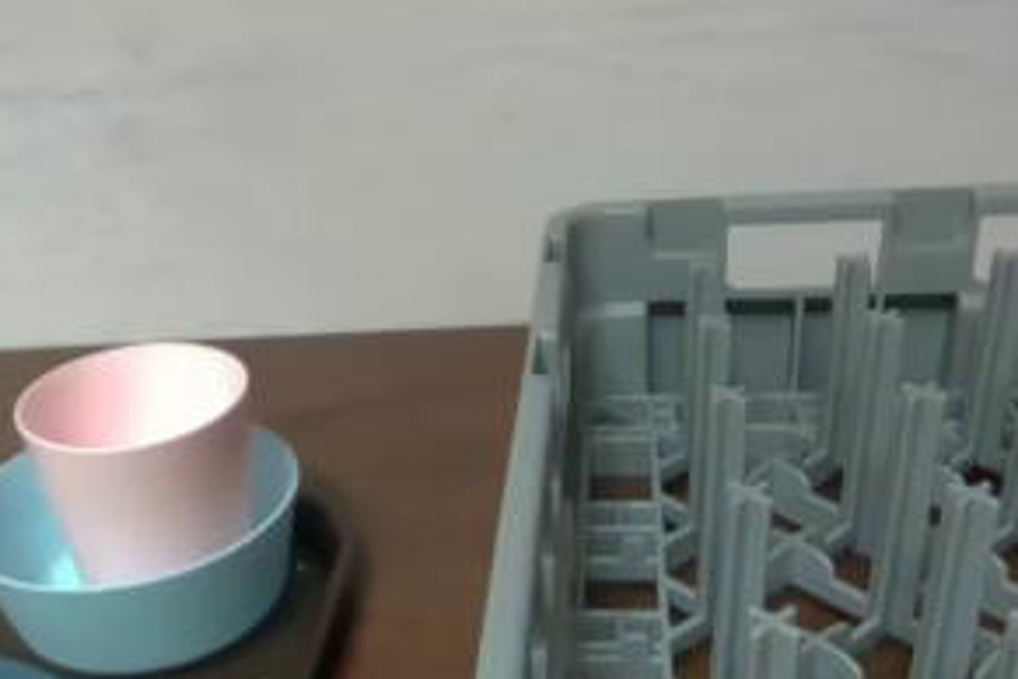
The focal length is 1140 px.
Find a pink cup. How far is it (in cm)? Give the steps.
Location: (110, 460)
Endpoints: (46, 491), (248, 423)
Apparent span = √((248 − 46)² + (491 − 423)²) = 213 px
Real span ≈ 6.6 cm
Distance from the camera = focal length × real span ÷ apparent span = 1140 × 6.6 ÷ 213 = 35.3 cm
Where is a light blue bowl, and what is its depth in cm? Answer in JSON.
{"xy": [148, 624], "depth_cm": 36.1}
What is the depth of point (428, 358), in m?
0.583
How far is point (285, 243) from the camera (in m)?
0.604
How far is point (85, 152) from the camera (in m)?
0.591
